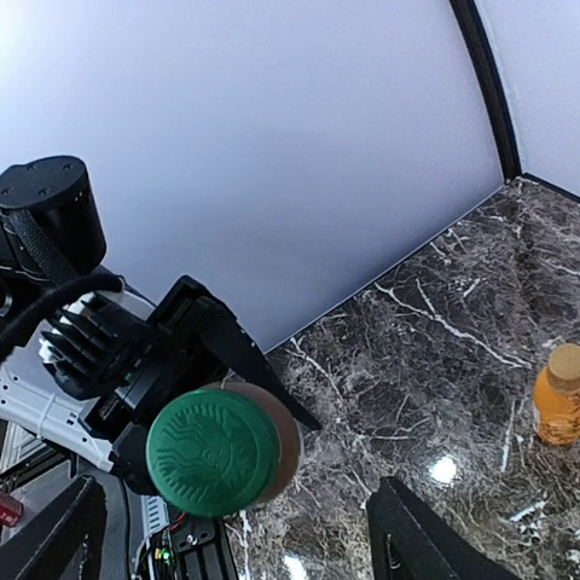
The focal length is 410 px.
Along the gripper's pointing direction, how far is the fingertip plane from the yellowish bottle?
[A] 147 mm
[B] 270 mm
A
The gripper must shift which way to line up with the yellowish bottle, left or right?
[A] right
[B] left
A
